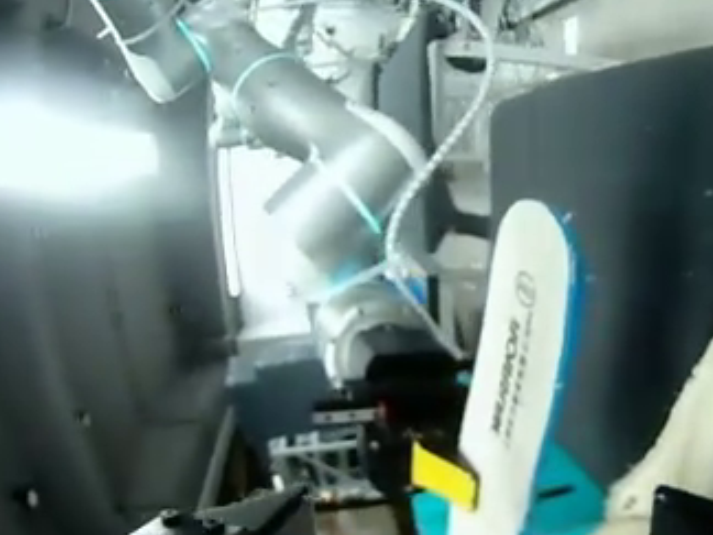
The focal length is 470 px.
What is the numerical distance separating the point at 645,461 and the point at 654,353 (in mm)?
131

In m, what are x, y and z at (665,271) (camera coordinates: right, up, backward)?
(0.226, 0.003, -0.291)

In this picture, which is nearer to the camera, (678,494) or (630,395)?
(678,494)

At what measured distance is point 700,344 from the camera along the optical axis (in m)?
0.250

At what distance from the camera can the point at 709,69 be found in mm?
222

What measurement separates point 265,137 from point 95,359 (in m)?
4.012

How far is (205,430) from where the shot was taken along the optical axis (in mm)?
5080

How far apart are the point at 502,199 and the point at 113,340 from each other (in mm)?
4376

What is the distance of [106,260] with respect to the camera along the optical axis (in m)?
4.057

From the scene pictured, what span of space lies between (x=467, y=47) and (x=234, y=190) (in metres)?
5.408

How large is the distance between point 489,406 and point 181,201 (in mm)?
6277

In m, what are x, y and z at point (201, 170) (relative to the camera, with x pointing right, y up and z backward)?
(-2.144, 1.328, -5.982)

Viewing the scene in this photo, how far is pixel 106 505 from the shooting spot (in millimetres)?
3129

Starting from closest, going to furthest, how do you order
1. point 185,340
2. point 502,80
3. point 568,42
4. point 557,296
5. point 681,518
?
point 681,518, point 557,296, point 568,42, point 502,80, point 185,340

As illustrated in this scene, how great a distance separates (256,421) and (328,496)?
2954 millimetres

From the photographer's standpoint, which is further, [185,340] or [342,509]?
[185,340]

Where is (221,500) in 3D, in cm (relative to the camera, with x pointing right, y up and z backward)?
(-167.3, -248.3, -463.3)

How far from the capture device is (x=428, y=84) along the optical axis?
119.6 cm

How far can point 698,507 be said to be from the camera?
68 mm

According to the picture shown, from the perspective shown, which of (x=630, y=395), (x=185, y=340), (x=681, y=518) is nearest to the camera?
(x=681, y=518)

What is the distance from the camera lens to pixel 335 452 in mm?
4332

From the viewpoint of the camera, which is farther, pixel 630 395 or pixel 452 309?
pixel 452 309

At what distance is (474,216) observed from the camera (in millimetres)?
1310
